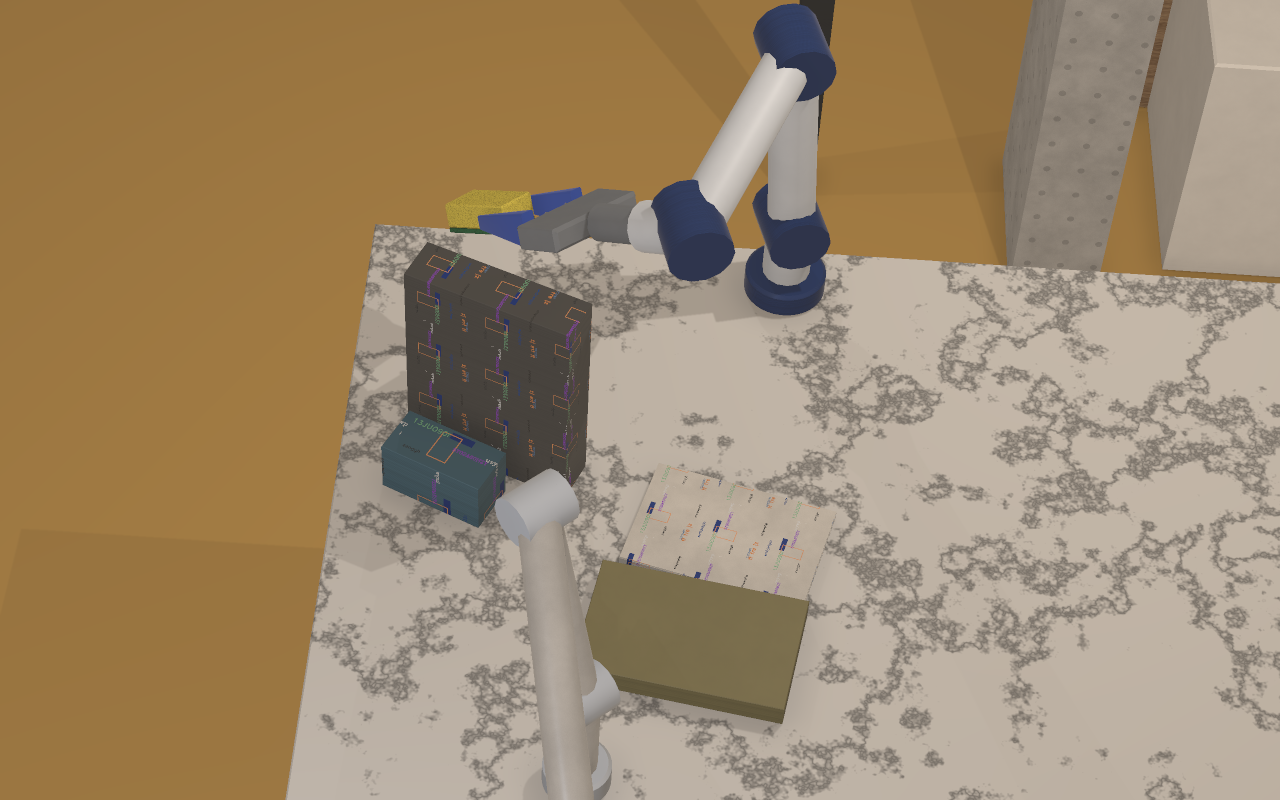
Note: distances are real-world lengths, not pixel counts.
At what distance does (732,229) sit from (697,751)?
158.3cm

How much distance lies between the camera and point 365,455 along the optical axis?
337.8cm

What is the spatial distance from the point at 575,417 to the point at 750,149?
0.364 m

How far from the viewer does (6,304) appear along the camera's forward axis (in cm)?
440.0

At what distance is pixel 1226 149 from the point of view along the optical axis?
14.242 ft

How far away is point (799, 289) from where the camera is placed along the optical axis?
353.3 centimetres

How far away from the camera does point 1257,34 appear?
4.262 meters

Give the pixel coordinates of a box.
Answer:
(443, 468)

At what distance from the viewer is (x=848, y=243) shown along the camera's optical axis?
455.8cm

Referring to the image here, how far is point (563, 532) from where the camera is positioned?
2.848 m

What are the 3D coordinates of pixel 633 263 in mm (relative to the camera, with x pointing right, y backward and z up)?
(-8, -3598, 170)

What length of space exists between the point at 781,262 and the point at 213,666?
1.052m

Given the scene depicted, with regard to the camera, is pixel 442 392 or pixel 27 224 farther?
pixel 27 224

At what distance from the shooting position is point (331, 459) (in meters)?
4.227

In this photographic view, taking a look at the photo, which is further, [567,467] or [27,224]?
[27,224]

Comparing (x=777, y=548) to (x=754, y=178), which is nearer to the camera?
(x=777, y=548)

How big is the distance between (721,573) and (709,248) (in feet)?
1.273

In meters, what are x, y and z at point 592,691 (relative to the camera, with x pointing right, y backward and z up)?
(-0.049, -2.955, -0.299)
